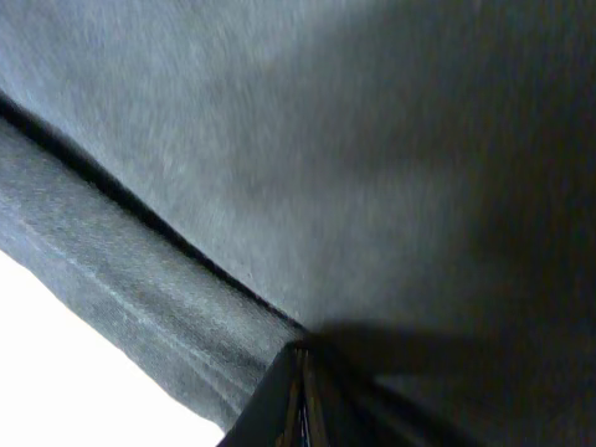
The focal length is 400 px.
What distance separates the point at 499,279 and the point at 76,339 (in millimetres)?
137

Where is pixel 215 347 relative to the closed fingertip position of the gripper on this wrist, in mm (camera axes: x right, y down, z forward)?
(-21, -4, 6)

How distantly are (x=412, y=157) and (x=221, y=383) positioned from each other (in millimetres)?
79

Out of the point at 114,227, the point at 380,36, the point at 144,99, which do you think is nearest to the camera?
the point at 380,36

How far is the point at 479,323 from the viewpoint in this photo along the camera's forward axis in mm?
71

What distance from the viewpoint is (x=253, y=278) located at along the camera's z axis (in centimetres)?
9.3

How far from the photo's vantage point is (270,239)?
86 mm

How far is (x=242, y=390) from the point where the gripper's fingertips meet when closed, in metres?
0.018

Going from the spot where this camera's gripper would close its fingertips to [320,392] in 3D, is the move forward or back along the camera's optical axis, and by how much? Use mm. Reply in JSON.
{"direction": "back", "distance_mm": 26}

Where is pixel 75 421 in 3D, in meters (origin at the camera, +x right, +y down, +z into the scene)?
(-0.085, 0.075, 0.153)

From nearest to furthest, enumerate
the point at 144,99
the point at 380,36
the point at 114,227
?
the point at 380,36 → the point at 144,99 → the point at 114,227

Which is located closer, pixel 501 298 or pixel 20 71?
pixel 501 298

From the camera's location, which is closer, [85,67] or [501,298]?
[501,298]

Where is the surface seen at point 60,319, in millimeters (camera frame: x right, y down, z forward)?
(-84, 34, 142)

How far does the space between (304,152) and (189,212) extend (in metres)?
0.036

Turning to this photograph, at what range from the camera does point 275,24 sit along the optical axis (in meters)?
0.064

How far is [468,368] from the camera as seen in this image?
0.075m

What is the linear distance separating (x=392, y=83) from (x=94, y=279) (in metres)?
0.095

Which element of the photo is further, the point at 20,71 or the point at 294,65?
the point at 20,71

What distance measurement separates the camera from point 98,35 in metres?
0.084

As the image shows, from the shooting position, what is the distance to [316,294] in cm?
8.5

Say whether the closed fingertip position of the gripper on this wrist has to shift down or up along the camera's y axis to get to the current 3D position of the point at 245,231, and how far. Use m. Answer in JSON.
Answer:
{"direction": "up", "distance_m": 0.033}

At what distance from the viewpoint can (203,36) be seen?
2.83 inches

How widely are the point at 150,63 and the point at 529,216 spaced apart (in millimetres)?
74

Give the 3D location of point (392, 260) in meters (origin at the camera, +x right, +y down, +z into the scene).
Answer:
(0.017, 0.007, 0.074)

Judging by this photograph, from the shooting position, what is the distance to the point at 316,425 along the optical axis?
6.0 centimetres
